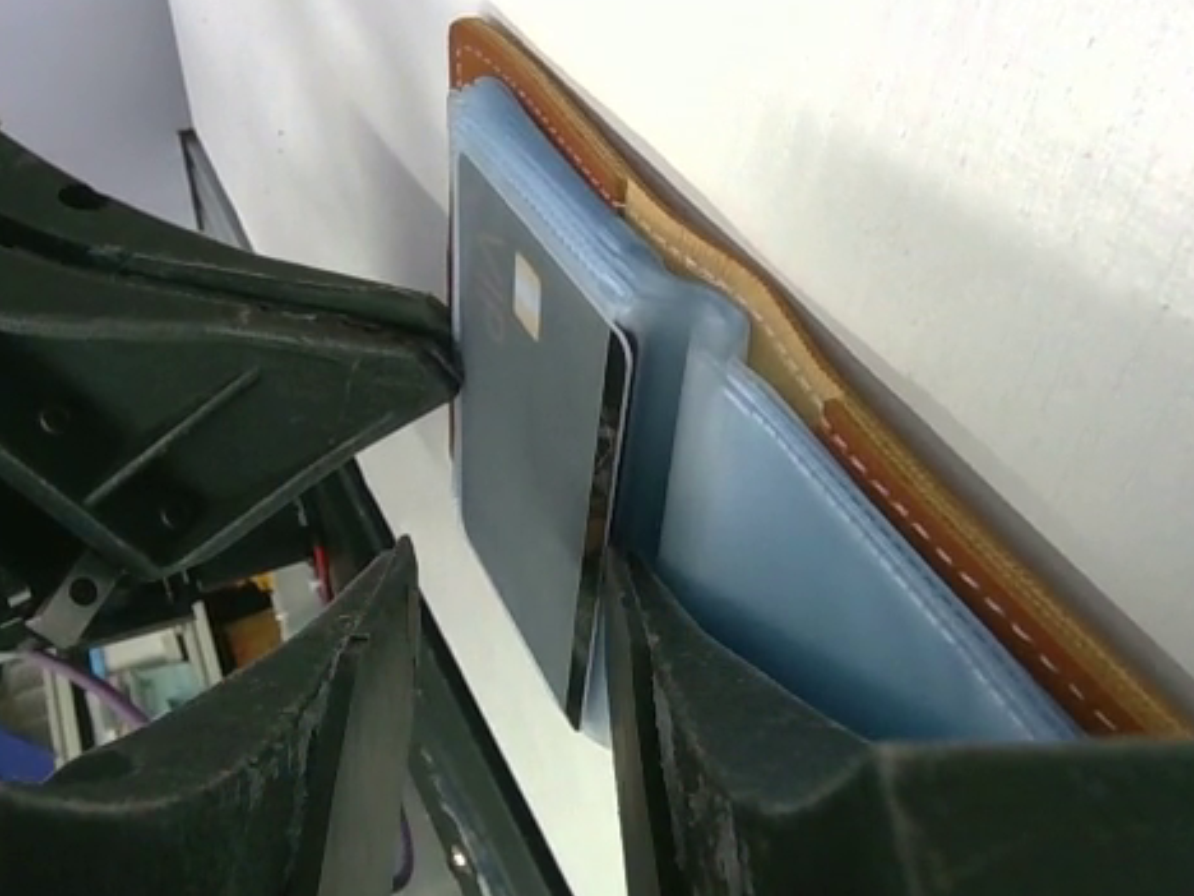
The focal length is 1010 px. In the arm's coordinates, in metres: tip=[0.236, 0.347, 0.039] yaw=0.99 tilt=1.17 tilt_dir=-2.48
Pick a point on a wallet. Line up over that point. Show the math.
Wallet: at (891, 496)
Spot straight below the gripper: (566, 554)
Offset right in the image: about 0.050 m
Offset up in the image: about 0.040 m
Image right, in the arm's axes = (cos(yaw), sin(yaw)) = (cos(0.99), sin(0.99)) = (0.549, 0.836)
Image up, in the arm's axes = (-sin(yaw), cos(yaw)) = (-0.836, 0.549)
Move = offset right * image right + offset up * image up = 0.050 * (0.549, 0.836) + 0.040 * (-0.836, 0.549) = (-0.006, 0.064) m
New position = tip + move = (0.236, 0.347) + (-0.006, 0.064) = (0.230, 0.411) m
Length of the move = sqrt((-0.006)^2 + 0.064^2) = 0.064 m
Lined up before moving (within 0.02 m)? 0.064 >= 0.02, so no
